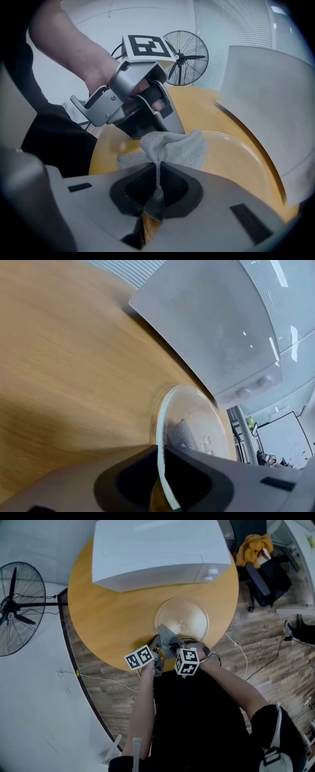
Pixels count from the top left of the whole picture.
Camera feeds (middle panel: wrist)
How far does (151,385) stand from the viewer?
0.552 ft

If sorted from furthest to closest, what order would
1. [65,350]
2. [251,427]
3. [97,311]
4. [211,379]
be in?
[251,427] → [211,379] → [97,311] → [65,350]

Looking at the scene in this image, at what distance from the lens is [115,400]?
0.367ft

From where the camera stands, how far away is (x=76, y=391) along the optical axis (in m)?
0.086

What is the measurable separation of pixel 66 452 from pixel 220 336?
319 mm

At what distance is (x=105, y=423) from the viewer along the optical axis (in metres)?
0.092

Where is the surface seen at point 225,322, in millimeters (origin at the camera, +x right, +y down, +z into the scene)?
(151, -145, 207)

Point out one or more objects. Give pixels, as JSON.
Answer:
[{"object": "glass turntable plate", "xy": [195, 421]}]

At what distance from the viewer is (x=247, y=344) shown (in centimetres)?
22.2

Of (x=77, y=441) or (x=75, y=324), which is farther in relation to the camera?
(x=75, y=324)

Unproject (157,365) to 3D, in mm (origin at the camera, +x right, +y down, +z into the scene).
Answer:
(1, -39, 211)

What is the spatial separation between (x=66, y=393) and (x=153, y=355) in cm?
17.0

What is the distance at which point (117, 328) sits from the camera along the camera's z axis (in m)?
0.179

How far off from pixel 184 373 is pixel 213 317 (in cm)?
15.4

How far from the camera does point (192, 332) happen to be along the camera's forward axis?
0.236 metres

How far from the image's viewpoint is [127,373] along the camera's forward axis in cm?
14.5

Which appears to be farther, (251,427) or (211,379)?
(251,427)

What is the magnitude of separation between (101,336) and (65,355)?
0.216 feet
